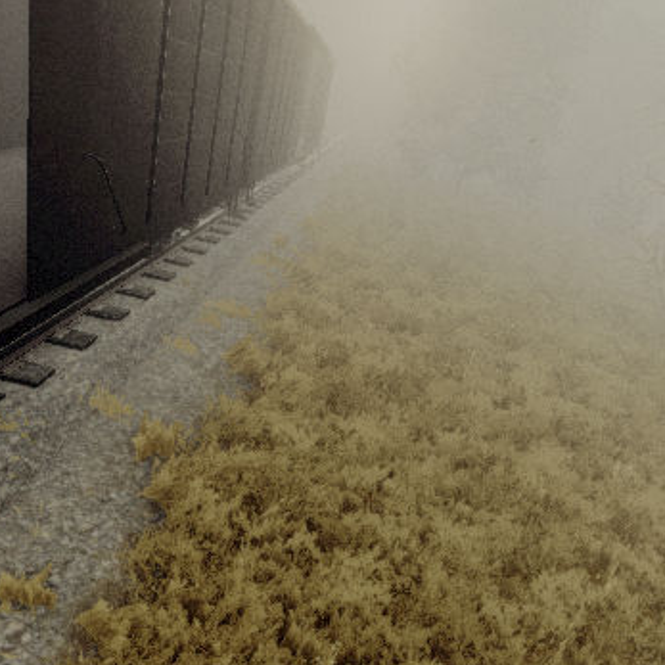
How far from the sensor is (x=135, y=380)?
6949 mm

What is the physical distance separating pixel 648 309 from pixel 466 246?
6315 mm

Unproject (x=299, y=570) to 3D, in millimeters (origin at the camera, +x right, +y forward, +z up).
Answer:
(-266, 4970, -2002)

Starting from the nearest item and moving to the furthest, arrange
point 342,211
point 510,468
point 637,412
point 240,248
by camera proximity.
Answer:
point 510,468 → point 637,412 → point 240,248 → point 342,211

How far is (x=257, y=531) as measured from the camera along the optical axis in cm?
510

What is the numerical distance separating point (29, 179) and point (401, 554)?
13.2ft

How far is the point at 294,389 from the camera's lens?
316 inches

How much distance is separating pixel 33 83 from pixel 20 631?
346 centimetres

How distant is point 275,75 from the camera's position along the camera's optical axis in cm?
1364

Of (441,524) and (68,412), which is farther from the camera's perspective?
(68,412)

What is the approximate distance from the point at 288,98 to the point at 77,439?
12.7 metres

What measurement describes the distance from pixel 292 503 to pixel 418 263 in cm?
1279

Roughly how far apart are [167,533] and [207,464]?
29.9 inches

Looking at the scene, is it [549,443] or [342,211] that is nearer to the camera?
[549,443]

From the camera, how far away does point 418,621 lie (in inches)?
181

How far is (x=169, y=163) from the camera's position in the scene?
7.58 metres

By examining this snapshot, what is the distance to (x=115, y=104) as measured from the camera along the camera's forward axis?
5.63m

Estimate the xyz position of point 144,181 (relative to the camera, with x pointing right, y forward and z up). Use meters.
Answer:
(-1.96, 6.75, 1.55)

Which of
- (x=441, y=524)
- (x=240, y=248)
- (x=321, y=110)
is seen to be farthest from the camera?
(x=321, y=110)

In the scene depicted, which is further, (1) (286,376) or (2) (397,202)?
(2) (397,202)

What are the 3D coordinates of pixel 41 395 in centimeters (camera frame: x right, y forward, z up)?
(-276, 593, -63)
